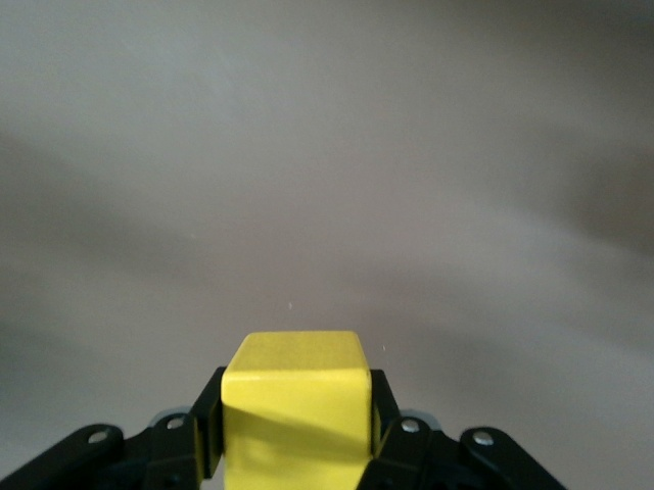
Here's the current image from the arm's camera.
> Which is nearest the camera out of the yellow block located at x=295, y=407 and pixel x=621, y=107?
the yellow block located at x=295, y=407
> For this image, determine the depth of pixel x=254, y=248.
around 42.8 cm
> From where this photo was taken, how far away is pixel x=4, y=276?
around 44.8 cm
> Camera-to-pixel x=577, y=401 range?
around 44.3 cm
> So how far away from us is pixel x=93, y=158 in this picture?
around 41.9 cm
